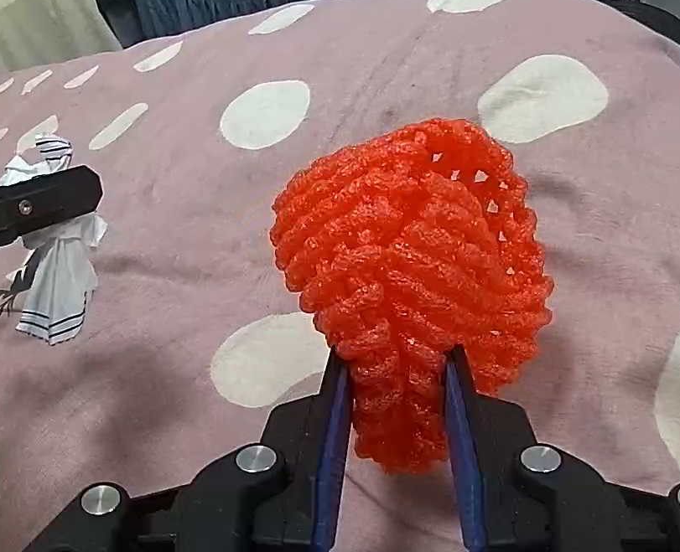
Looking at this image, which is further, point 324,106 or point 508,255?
point 324,106

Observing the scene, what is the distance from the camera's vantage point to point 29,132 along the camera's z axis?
0.578 m

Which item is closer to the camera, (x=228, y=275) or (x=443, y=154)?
(x=443, y=154)

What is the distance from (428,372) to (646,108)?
0.679ft

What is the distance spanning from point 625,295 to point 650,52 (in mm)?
198

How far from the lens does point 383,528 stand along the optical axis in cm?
13.2

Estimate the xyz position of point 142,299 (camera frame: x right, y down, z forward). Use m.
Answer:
(-0.110, 0.014, 0.273)

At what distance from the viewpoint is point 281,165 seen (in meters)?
0.321

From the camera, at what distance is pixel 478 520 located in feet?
0.226

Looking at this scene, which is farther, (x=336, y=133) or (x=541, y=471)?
(x=336, y=133)

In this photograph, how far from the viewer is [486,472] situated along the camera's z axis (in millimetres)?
77

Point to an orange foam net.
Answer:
(411,265)

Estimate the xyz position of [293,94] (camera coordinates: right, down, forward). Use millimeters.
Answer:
(-34, -126, 346)

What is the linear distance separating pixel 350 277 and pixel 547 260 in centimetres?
10.3

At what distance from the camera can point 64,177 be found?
175mm

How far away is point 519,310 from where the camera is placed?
122mm

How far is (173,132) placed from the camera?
0.370 metres
